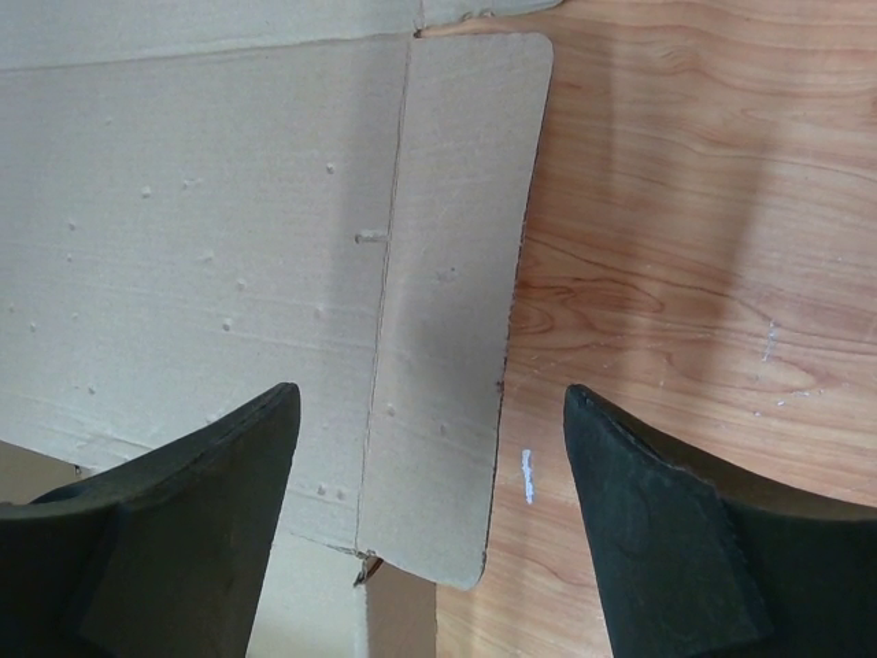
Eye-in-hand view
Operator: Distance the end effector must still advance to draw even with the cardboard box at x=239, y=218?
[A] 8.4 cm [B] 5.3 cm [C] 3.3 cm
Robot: A
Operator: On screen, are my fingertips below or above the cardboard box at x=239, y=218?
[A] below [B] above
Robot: A
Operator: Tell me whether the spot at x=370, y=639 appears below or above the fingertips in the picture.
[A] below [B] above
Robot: A
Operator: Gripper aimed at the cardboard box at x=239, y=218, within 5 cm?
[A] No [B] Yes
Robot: A
